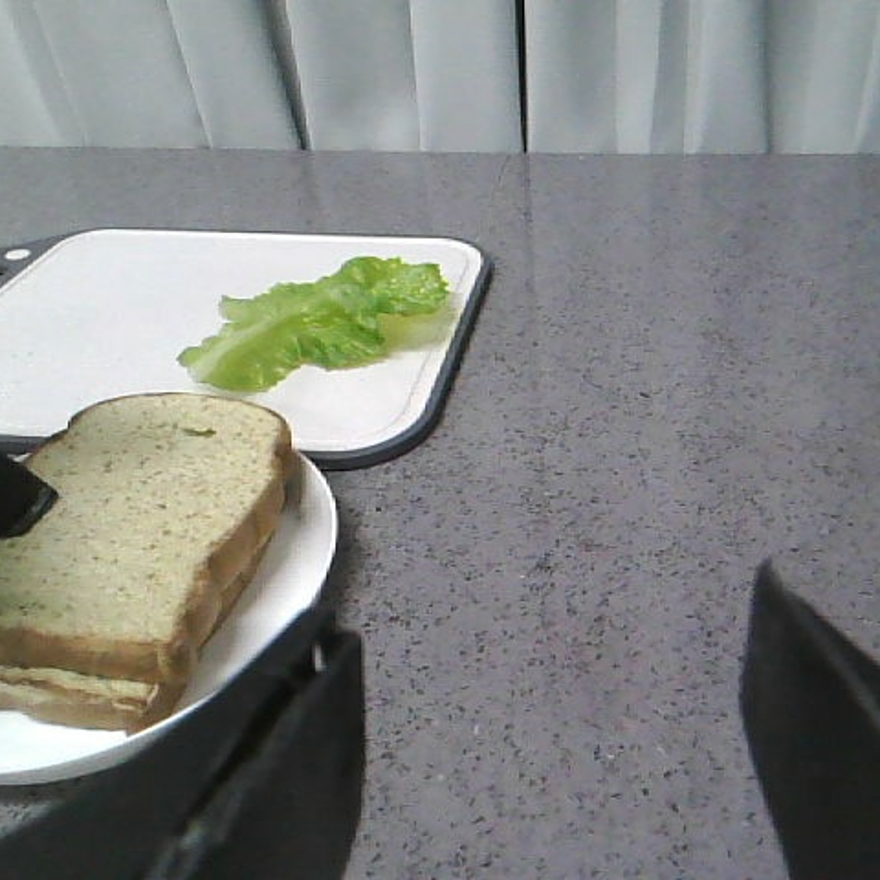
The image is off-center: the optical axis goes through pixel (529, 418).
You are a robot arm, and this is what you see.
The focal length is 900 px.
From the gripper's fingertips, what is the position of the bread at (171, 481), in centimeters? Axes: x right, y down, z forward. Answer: (-14.7, -0.7, 24.9)
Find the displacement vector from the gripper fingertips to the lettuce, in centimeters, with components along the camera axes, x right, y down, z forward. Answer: (-11.9, -8.6, 38.7)
